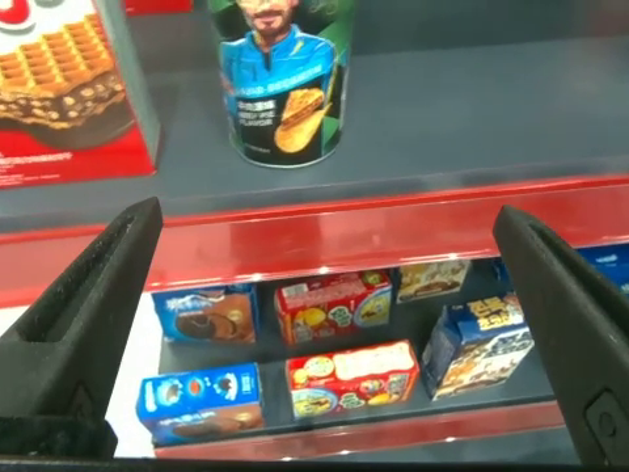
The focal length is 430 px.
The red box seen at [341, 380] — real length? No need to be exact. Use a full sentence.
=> Taking its longest dimension, the red box seen at [341, 380] measures about 14 centimetres.
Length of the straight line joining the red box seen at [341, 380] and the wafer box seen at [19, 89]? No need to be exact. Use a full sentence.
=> The distance separating the red box seen at [341, 380] and the wafer box seen at [19, 89] is roughly 39 centimetres.
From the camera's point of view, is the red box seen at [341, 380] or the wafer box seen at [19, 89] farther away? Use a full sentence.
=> Comparing the wafer box seen at [19, 89] with the red box seen at [341, 380], the object at greater depth is the red box.
